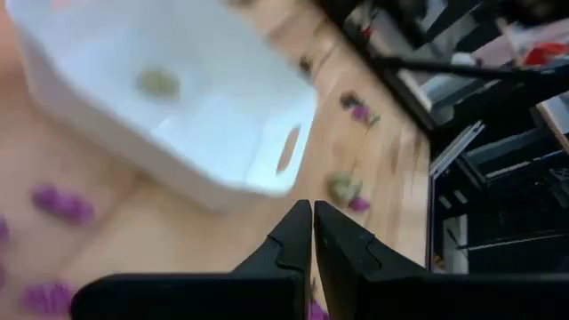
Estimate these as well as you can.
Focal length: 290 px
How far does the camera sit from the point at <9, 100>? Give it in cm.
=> 19.0cm.
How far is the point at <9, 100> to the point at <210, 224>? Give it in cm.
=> 16.2cm.
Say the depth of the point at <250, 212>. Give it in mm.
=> 275mm.
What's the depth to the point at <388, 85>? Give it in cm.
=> 61.5cm.
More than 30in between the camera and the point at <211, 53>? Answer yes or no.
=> No.
